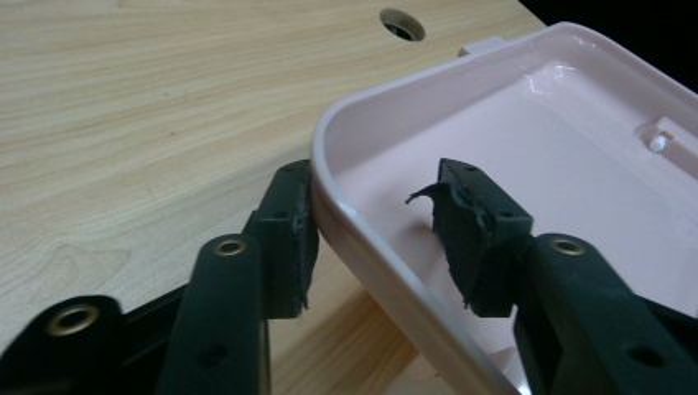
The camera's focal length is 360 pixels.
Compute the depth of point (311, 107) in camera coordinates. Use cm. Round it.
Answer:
roughly 25 cm
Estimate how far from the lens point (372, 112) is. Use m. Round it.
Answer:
roughly 0.13 m
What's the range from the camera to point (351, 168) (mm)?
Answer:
roughly 147 mm
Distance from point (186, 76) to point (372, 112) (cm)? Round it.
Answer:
roughly 16 cm
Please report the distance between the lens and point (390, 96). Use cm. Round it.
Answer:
roughly 13 cm
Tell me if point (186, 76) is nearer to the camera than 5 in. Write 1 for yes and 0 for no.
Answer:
0
